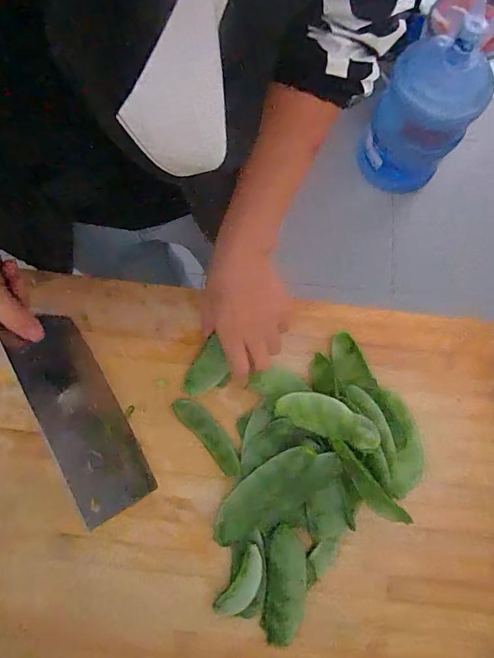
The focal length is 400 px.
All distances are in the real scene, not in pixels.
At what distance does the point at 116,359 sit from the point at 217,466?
14.5cm

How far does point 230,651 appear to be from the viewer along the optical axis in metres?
0.353

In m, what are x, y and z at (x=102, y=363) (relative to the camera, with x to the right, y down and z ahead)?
(-0.144, 0.034, 0.395)

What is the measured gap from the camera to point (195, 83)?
0.172m

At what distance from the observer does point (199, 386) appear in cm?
40.5

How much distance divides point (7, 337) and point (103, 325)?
103mm

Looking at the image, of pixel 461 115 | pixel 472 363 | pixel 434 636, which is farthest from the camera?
pixel 461 115

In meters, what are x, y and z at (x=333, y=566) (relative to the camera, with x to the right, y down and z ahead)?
(0.080, 0.220, 0.367)

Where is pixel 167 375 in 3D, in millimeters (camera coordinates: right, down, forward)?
(-82, 48, 405)

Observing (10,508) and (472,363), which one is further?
(472,363)

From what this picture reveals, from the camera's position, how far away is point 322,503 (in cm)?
36.5

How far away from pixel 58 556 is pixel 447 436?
39.0 cm

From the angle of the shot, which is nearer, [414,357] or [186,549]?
[186,549]

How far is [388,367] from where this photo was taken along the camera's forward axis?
422 millimetres

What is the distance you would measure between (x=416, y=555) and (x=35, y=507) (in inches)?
14.16

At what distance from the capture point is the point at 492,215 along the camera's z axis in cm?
175.5

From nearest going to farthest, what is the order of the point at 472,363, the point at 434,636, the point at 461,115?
the point at 434,636 → the point at 472,363 → the point at 461,115

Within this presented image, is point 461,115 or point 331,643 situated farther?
point 461,115

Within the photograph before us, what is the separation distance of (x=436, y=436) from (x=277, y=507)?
17.7cm

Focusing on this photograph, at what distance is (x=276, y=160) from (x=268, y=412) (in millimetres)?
229

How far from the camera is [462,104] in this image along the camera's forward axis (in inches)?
37.96

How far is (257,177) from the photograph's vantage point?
310 millimetres

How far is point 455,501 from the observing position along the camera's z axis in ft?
1.248
